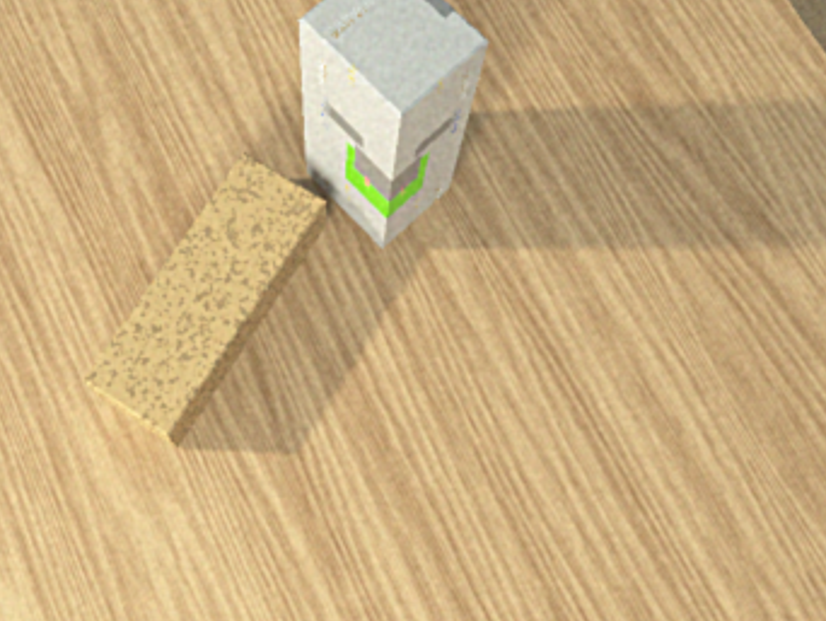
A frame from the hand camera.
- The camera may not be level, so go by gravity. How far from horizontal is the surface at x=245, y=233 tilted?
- 0°.
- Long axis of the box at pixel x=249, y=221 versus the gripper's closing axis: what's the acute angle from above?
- 56°.
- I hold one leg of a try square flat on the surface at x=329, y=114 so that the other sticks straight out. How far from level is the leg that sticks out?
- 0°.
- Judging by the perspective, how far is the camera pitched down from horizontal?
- 75°.
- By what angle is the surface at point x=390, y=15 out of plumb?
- 90°.
